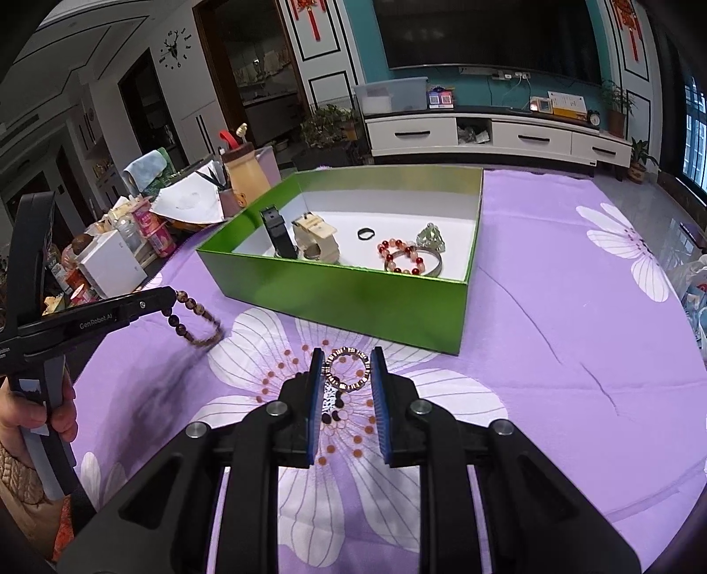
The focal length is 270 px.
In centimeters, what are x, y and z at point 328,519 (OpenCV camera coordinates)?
(-1.3, 14.4, 12.1)

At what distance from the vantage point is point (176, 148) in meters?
3.047

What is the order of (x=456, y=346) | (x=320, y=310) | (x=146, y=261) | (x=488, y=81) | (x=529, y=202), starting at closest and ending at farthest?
1. (x=456, y=346)
2. (x=320, y=310)
3. (x=529, y=202)
4. (x=146, y=261)
5. (x=488, y=81)

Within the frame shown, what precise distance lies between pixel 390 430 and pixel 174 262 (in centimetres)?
50.3

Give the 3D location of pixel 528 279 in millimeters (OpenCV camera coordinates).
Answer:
(177, -7, 228)

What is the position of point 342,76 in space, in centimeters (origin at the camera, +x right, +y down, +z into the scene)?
(-5.7, -161.0, 161.7)

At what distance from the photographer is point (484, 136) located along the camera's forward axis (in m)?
1.461

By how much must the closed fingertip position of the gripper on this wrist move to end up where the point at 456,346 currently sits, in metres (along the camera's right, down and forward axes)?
(0.076, 0.006, 0.054)

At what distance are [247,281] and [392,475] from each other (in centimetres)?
21.3

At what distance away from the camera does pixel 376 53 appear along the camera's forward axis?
1.434m

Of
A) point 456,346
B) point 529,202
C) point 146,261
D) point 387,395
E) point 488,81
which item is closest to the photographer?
point 387,395

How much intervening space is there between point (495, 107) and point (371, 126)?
923mm

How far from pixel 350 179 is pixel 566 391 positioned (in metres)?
0.350

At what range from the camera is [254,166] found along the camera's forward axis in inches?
17.05

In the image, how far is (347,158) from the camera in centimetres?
166.5

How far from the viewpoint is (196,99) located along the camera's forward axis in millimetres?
1967

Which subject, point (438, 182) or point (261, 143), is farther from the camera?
point (261, 143)

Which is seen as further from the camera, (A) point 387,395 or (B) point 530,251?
(B) point 530,251

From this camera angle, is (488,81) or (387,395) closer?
(387,395)

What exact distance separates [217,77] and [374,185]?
271.4cm

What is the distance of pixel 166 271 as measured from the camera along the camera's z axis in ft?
1.358

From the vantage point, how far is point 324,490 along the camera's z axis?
13.8 centimetres

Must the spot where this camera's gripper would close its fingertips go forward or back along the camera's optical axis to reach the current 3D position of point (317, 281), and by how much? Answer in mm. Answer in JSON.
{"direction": "forward", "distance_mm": 74}

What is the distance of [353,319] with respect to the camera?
0.216m

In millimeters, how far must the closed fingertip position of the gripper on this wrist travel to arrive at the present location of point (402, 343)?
92

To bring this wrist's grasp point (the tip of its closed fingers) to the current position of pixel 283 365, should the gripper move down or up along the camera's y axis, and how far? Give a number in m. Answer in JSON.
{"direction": "down", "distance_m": 0.031}

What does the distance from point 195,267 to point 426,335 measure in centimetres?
37.5
